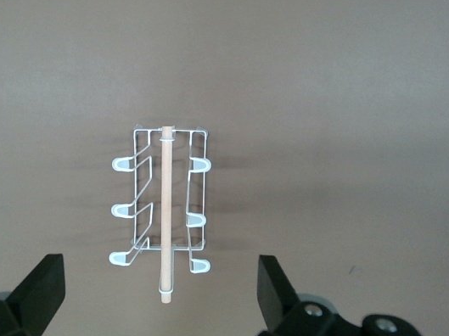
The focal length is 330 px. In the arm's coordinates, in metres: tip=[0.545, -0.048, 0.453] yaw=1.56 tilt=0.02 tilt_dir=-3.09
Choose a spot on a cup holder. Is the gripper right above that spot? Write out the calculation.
Cup holder: at (196, 220)
Spot straight below the gripper: (177, 166)
Gap right in the picture ≈ 0.030 m
Gap up in the picture ≈ -0.059 m
Picture right, in the arm's axes = (cos(yaw), sin(yaw)) = (cos(1.56), sin(1.56)) = (0.011, 1.000)
Picture up, in the arm's axes = (-sin(yaw), cos(yaw)) = (-1.000, 0.011)
Move = gap right × picture right + gap up × picture up = 0.030 × (0.011, 1.000) + (-0.059) × (-1.000, 0.011) = (0.059, 0.029) m
New position = tip + move = (0.545, -0.048) + (0.059, 0.029) = (0.604, -0.019) m
Length of the move = √(0.059² + 0.029²) = 0.066 m
Lined up (within 0.02 m)? 0.066 ≥ 0.02, so no
